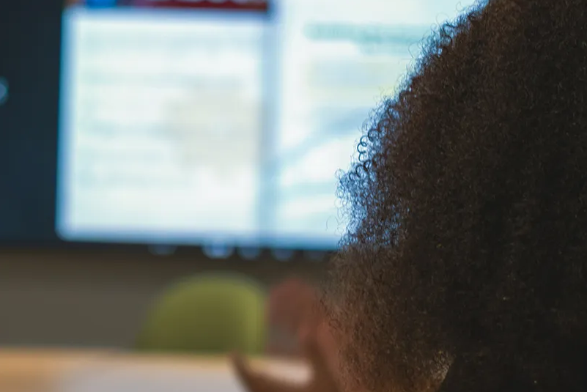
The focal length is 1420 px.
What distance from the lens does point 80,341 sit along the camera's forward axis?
18.9 feet

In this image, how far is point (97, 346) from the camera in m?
5.77

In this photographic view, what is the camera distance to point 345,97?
18.1 ft

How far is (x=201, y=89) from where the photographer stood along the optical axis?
5.54m

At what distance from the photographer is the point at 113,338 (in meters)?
5.76

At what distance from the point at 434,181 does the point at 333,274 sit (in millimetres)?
144

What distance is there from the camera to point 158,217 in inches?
218

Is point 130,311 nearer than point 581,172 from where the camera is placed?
No

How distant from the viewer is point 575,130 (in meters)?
0.71

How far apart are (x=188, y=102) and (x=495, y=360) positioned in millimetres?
4884

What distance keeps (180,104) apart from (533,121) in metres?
4.86

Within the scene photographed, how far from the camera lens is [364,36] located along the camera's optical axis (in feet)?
18.1

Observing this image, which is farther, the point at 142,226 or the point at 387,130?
the point at 142,226

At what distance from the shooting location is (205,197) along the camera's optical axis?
5.55 m

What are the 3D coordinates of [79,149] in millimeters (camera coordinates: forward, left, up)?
(5506, 833, 182)

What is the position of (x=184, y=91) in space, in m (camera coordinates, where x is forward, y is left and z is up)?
(5.54, 0.42, 0.40)

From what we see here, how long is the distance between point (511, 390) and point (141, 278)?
16.7 ft

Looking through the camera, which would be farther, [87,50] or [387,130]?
[87,50]

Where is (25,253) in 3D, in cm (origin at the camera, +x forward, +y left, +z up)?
(569, 109, -23)

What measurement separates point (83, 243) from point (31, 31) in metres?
0.85

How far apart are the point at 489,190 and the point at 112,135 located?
16.0ft
